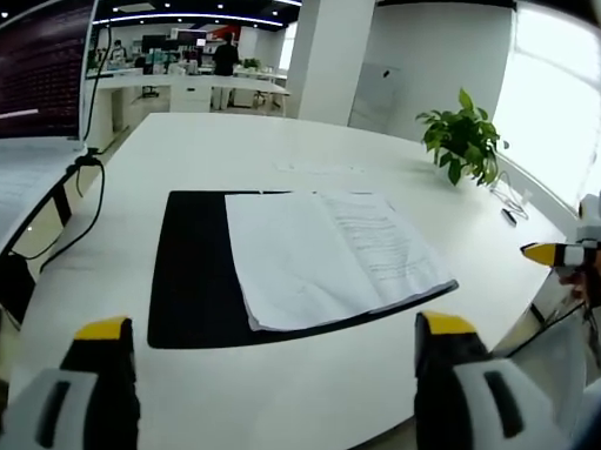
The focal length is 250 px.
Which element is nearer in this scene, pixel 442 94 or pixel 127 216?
pixel 127 216

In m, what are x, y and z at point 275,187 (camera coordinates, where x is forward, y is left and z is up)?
(0.533, 0.053, 0.082)

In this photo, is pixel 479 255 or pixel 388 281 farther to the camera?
pixel 479 255

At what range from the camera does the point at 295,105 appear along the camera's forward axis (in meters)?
2.76

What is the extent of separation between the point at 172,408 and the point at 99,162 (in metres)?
0.31

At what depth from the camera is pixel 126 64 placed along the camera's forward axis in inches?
143.28

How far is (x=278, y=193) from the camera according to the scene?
0.52 meters

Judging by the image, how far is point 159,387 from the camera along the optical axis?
173 millimetres

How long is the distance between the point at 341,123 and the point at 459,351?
3.34m

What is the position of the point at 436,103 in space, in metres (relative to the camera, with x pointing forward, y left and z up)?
(2.351, -1.657, 1.374)

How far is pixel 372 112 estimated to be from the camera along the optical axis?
327.3 cm

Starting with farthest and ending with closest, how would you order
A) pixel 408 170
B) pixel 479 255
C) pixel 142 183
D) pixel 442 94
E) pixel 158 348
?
pixel 442 94, pixel 408 170, pixel 479 255, pixel 142 183, pixel 158 348

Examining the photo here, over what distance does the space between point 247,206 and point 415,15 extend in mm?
3799

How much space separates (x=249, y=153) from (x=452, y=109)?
2640 mm

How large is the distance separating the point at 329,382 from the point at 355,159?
730mm

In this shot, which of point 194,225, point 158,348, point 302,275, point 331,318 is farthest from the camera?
point 194,225

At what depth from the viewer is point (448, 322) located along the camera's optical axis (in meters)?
0.09

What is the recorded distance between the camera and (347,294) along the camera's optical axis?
324 millimetres

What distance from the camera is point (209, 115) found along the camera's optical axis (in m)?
0.95

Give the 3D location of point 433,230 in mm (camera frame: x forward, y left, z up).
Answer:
(535, -320, -19)

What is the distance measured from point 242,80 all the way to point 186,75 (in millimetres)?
729

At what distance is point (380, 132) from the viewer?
10.690ft
